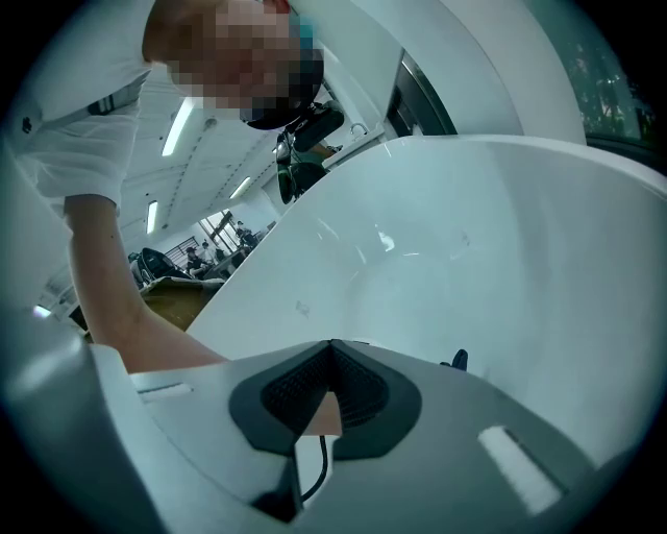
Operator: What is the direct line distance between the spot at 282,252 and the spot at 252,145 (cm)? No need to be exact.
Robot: 462
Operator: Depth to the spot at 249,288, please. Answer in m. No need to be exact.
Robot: 0.40
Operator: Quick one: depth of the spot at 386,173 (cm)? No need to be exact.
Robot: 67
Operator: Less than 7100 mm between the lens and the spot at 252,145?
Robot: Yes
